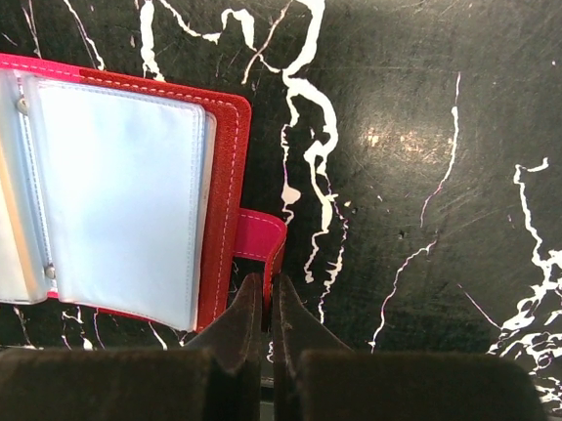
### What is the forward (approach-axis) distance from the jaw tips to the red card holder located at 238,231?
0.014 m

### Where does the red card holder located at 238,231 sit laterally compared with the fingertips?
left 0.012 m

